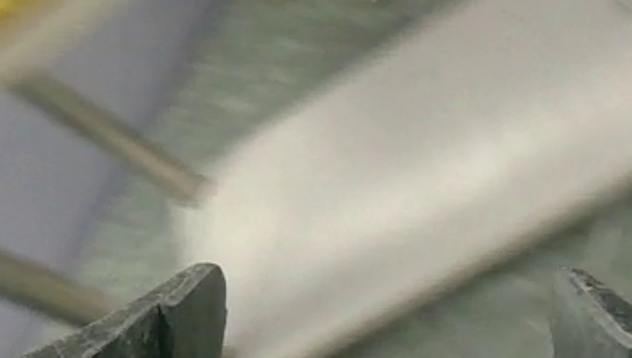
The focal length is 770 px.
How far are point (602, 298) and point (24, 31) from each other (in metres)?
0.237

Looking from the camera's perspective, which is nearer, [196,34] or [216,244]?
[216,244]

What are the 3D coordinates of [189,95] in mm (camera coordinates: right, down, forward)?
(-128, -86, 829)

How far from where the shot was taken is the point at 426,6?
2.259ft

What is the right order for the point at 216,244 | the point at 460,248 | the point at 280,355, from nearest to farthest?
the point at 460,248, the point at 280,355, the point at 216,244

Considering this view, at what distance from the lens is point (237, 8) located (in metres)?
0.855

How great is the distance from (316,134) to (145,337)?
0.487 metres

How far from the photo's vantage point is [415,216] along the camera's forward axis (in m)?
0.507

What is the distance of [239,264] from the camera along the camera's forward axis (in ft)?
1.892

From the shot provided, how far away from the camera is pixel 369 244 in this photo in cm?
51.7

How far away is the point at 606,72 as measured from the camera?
472mm

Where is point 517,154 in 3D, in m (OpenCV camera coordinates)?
(0.129, -0.016, 0.483)

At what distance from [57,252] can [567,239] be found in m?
0.520

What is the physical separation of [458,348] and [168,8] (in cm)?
51.2

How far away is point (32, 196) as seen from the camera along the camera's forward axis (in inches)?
30.60

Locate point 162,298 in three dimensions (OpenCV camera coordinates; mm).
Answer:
(-24, 19, 127)

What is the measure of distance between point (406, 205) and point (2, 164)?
1.383ft

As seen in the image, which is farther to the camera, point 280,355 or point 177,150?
point 177,150

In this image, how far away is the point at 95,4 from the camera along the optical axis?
28.6 centimetres

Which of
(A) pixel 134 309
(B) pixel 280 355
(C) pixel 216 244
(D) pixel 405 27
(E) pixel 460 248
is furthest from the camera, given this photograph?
(D) pixel 405 27

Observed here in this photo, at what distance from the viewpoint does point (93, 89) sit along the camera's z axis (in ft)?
2.643

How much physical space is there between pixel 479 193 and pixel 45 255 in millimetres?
485

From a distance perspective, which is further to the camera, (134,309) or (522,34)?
(522,34)
